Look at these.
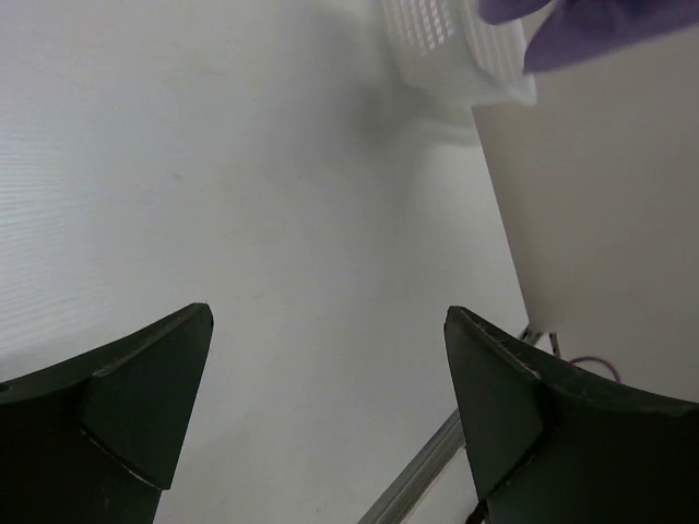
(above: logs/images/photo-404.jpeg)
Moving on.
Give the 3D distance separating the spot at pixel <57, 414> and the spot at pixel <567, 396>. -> Approximately 8.4 cm
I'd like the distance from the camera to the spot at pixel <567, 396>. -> Approximately 7.0 cm
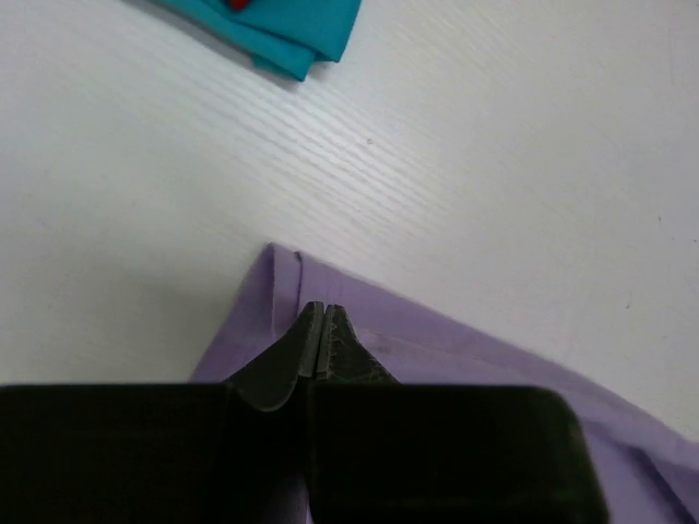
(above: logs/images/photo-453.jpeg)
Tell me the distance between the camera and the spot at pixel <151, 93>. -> Approximately 18.8 cm
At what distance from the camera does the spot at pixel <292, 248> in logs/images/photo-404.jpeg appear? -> Approximately 35.4 cm
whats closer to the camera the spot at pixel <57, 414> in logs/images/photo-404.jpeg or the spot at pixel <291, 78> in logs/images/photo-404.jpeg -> The spot at pixel <57, 414> in logs/images/photo-404.jpeg
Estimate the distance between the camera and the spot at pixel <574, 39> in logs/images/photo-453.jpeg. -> Approximately 23.9 cm
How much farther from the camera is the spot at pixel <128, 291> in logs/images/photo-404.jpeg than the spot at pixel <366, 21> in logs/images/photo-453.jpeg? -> 4.2 cm
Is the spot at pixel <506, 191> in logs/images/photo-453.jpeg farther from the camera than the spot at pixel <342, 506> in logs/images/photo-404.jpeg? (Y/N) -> N
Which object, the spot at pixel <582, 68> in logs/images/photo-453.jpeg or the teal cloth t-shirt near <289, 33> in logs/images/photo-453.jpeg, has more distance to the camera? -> The spot at pixel <582, 68> in logs/images/photo-453.jpeg
